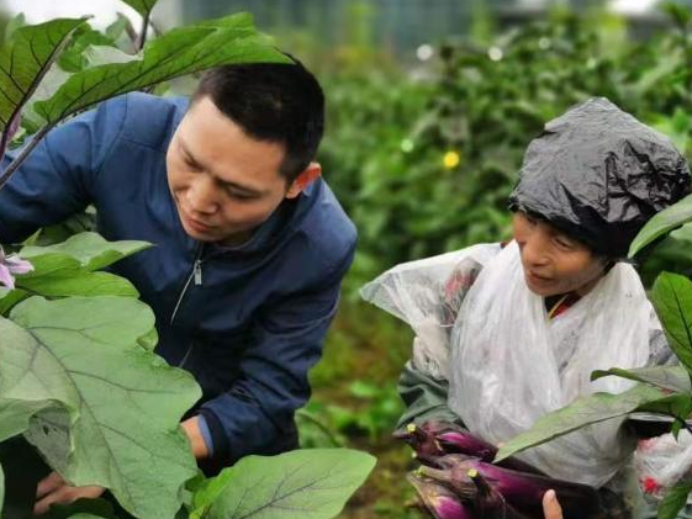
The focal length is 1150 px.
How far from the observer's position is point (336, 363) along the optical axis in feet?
17.4

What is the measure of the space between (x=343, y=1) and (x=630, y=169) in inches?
1076

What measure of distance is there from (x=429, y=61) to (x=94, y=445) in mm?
5871

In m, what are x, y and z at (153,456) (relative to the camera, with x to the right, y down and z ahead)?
(-0.15, 0.16, 0.92)

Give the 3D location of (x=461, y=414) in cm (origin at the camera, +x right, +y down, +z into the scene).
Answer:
(20, 27, 200)

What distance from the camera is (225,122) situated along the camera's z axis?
1935mm

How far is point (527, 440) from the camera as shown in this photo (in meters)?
1.11

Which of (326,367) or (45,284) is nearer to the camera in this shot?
(45,284)

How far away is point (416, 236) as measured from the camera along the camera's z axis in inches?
220

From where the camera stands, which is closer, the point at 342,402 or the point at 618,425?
the point at 618,425

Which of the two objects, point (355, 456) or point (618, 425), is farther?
point (618, 425)

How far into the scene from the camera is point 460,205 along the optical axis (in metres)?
5.00

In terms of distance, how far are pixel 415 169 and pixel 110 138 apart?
355 centimetres

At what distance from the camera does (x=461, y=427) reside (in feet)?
6.36

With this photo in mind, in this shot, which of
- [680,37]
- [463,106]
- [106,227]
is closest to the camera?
[106,227]

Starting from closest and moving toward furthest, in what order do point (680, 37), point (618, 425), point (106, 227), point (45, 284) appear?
point (45, 284), point (618, 425), point (106, 227), point (680, 37)

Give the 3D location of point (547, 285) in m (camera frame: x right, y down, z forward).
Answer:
(0.32, 0.04, 1.84)

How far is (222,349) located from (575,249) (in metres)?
0.82

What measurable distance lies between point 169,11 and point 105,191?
23998 millimetres

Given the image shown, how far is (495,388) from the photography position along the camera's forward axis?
1.93 m

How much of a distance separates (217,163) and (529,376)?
0.63 m

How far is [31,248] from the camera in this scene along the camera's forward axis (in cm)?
119

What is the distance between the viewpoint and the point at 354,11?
1122 centimetres
